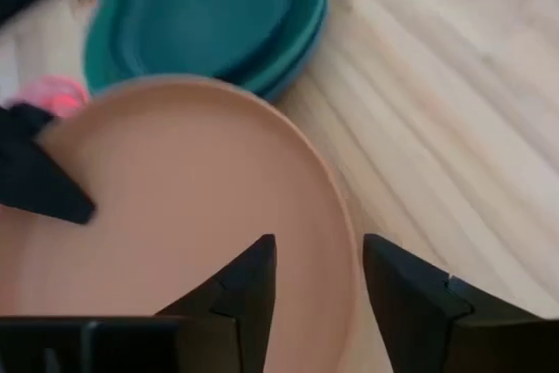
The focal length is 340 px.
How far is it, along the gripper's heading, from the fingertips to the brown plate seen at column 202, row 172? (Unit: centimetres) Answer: Something like 9.2 cm.
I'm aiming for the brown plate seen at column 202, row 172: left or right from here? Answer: Left for the brown plate seen at column 202, row 172.
